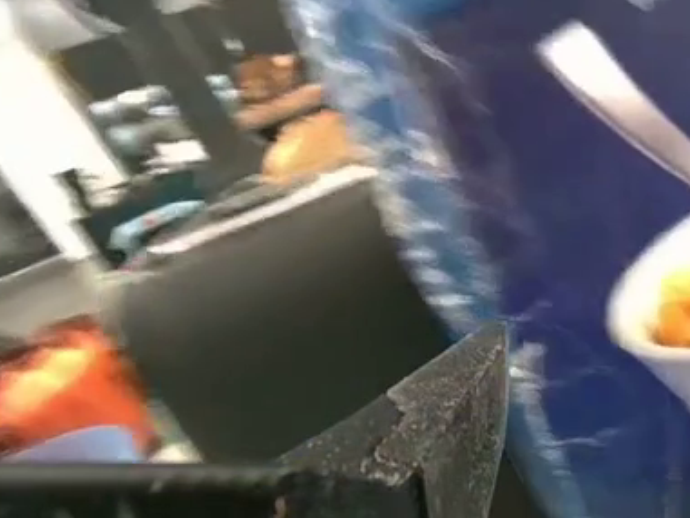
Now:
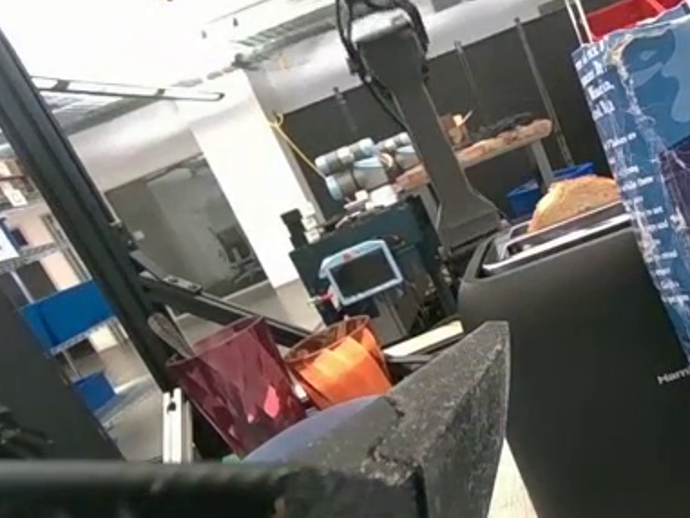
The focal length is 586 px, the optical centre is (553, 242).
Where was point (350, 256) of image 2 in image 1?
[154, 221]
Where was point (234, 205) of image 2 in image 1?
[4, 165]
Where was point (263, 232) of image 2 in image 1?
[47, 197]
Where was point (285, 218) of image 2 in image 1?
[64, 179]
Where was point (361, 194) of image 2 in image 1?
[161, 148]
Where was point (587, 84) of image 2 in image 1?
out of view
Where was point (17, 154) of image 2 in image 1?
out of view
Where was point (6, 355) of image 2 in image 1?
out of view
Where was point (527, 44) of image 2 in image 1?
out of view
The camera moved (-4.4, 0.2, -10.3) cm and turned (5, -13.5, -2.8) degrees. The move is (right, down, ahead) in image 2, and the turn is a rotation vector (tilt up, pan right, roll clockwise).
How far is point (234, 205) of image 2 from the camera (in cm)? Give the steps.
Same point in image 1: (4, 165)
Lens distortion: too large to triangulate
Estimated depth ≈ 447.4 cm
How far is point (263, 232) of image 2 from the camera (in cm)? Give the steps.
Same point in image 1: (47, 197)
Lens distortion: too large to triangulate
Estimated depth ≈ 453.7 cm
